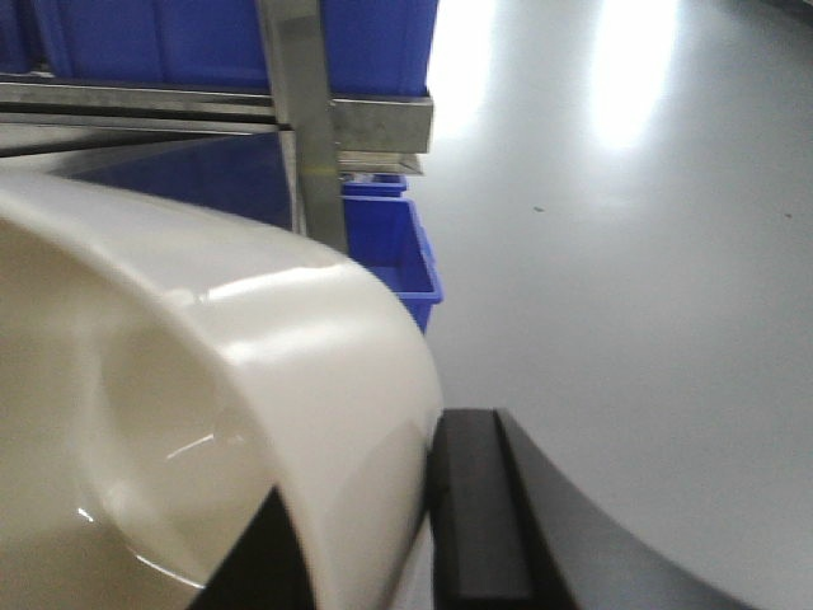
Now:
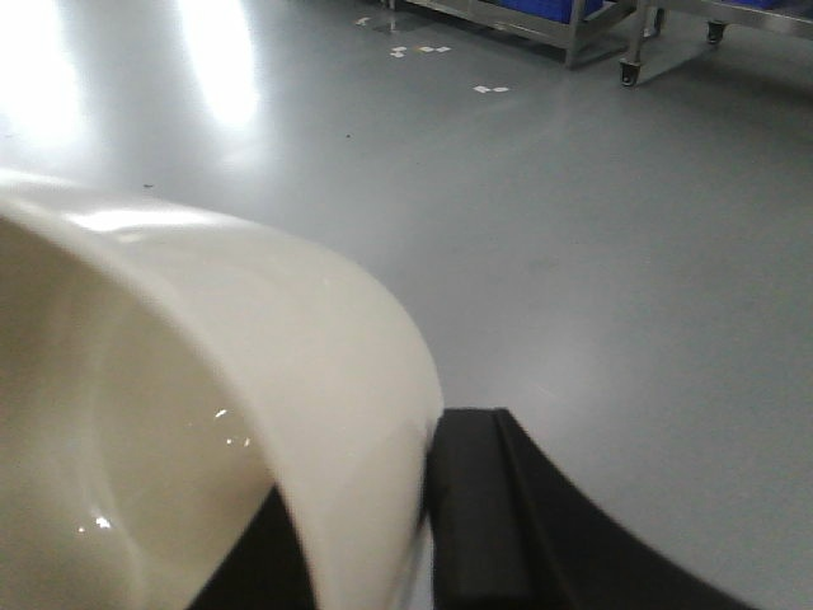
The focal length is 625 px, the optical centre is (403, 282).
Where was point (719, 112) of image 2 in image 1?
out of view
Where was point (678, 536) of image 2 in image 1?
out of view
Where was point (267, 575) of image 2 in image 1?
on the gripper
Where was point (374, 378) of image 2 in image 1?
moved
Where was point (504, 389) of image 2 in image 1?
[691, 503]
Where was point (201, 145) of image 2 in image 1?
hidden
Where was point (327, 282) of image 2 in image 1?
moved
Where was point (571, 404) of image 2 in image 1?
[773, 544]
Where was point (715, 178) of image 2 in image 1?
out of view
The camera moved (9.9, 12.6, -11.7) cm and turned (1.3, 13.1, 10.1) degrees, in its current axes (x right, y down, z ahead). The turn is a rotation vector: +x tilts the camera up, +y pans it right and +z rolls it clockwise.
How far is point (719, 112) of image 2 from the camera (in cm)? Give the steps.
Same point in image 1: out of view, so can't triangulate
Estimated depth: about 239.0 cm
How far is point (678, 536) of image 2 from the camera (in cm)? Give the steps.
Same point in image 1: out of view, so can't triangulate
Estimated depth: about 108.7 cm
